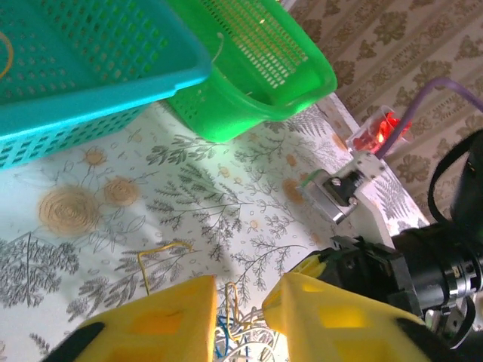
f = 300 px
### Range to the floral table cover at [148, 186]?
26.8 centimeters

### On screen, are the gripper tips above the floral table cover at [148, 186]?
no

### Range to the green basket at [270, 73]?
47.1 centimeters

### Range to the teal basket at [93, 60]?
27.8 centimeters

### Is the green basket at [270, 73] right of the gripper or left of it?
right

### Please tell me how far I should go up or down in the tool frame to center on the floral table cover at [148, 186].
4.9 centimeters down

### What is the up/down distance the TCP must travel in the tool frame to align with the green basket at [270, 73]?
2.2 centimeters up

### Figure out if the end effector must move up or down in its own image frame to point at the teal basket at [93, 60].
up

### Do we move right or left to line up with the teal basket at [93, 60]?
left

